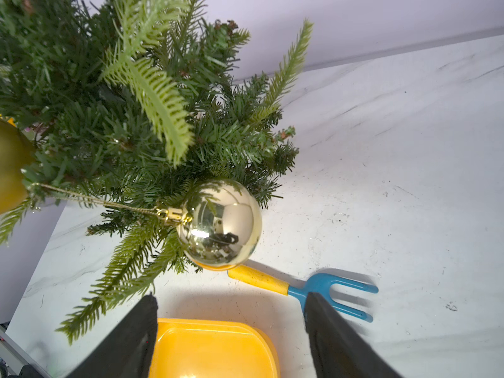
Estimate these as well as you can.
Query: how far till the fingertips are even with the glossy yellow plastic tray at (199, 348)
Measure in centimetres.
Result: 13.9 centimetres
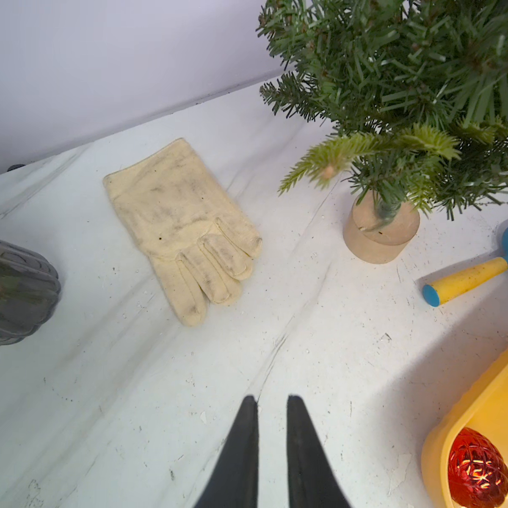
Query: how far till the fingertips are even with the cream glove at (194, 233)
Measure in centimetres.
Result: 27.8 centimetres
